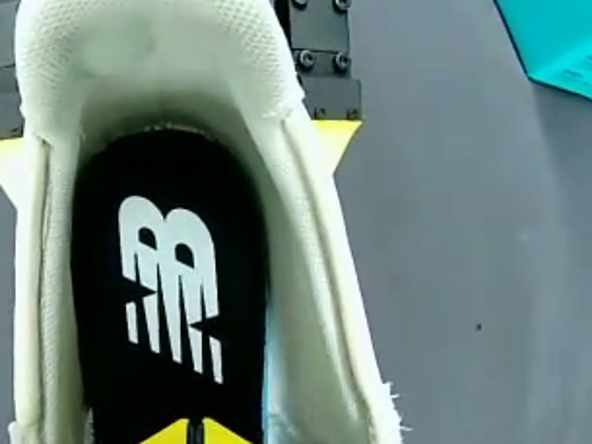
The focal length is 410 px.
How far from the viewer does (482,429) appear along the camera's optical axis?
6.96 inches

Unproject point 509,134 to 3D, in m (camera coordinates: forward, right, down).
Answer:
(0.205, 0.123, -0.051)

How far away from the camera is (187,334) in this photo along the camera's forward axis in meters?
0.113

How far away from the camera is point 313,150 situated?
0.260 ft

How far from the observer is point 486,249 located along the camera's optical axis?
0.189 m

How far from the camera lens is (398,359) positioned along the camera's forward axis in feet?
0.555

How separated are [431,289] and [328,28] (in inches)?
4.66

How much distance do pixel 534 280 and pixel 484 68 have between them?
0.118 metres

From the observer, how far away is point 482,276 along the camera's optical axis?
186 millimetres

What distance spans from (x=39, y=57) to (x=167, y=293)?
7.9 centimetres

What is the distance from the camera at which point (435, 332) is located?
0.175 meters

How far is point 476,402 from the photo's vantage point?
0.177 meters

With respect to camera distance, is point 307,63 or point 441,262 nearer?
point 307,63

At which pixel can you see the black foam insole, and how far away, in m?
[173, 260], 0.113 m

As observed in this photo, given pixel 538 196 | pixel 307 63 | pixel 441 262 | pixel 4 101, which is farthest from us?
pixel 538 196

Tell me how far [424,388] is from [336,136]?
0.395 ft

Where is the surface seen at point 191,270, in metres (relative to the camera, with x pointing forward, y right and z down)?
(0.115, -0.030, 0.014)

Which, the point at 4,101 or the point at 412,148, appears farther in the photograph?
the point at 412,148
